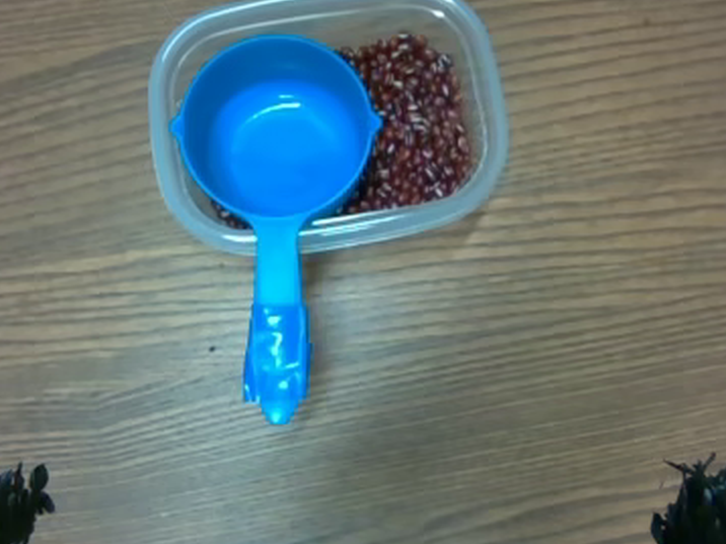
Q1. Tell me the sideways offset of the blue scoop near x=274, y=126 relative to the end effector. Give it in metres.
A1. 0.04 left

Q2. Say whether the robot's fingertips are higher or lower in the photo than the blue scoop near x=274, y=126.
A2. lower

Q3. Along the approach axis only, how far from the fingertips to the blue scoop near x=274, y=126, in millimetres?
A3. 263

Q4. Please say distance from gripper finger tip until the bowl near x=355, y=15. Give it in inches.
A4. 11

